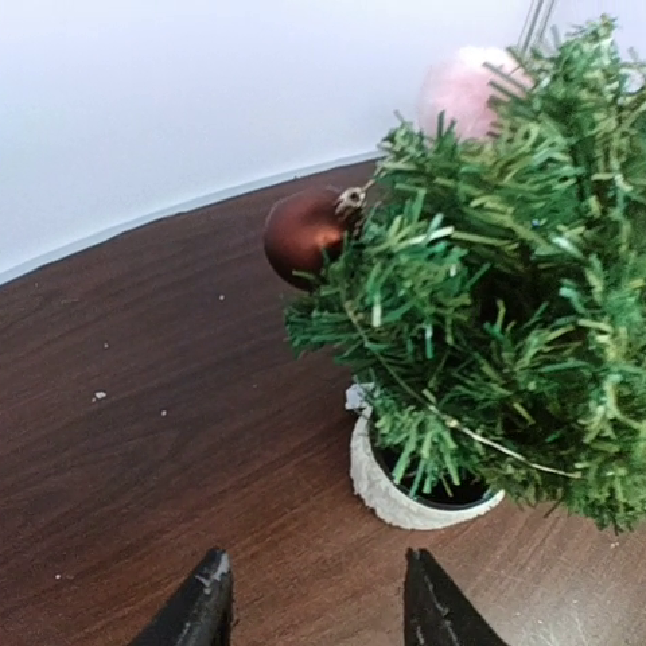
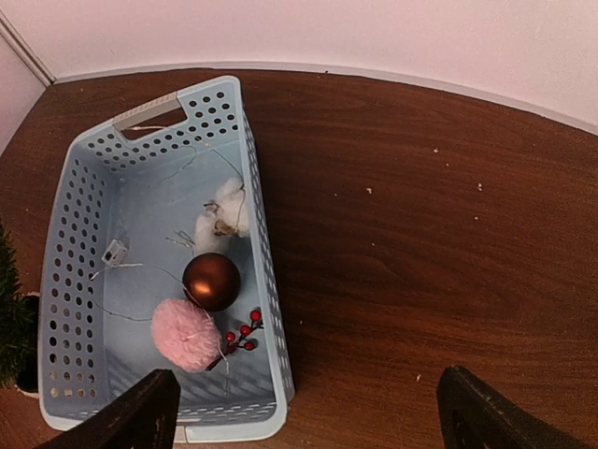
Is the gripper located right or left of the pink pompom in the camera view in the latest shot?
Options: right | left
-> right
